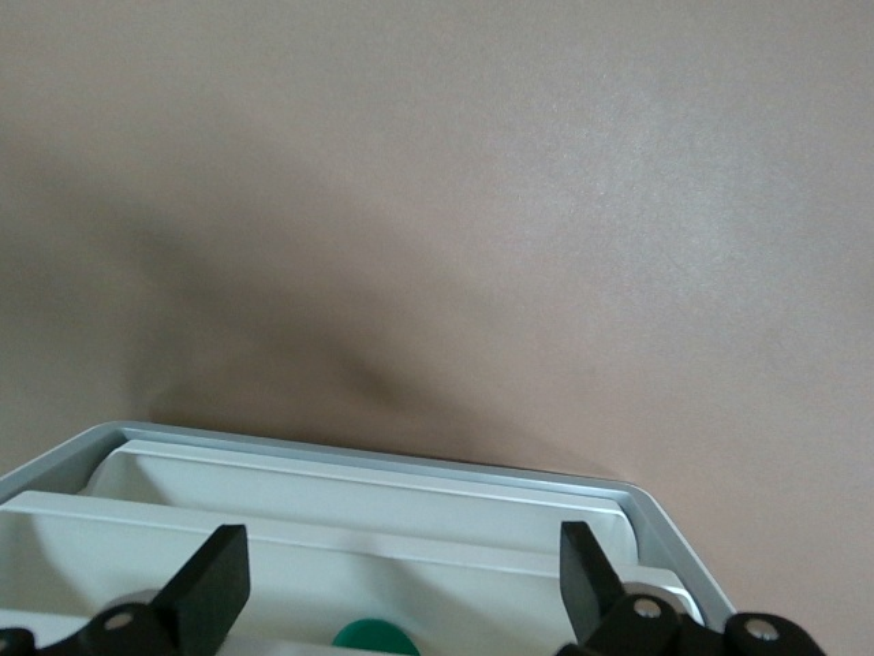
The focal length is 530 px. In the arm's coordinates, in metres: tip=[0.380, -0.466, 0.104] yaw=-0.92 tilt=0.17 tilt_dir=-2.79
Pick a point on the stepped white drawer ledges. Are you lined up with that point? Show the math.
Stepped white drawer ledges: pixel (369, 513)
Going straight down, the gripper lands at: (432, 400)
Error right in the image ≈ -0.030 m
Error up in the image ≈ -0.048 m
Image right, in the arm's axes = (cos(yaw), sin(yaw)) = (cos(-0.92), sin(-0.92)) = (0.606, -0.796)
Image up, in the arm's axes = (-sin(yaw), cos(yaw)) = (0.796, 0.606)
Move = error right × image right + error up × image up = -0.030 × (0.606, -0.796) + (-0.048) × (0.796, 0.606) = (-0.056, -0.005) m
Goal = tip + move = (0.380, -0.466) + (-0.056, -0.005) = (0.324, -0.471) m
Length of the move = √((-0.056)² + (-0.005)²) = 0.056 m
Lined up (within 0.02 m)? 0.056 ≥ 0.02, so no
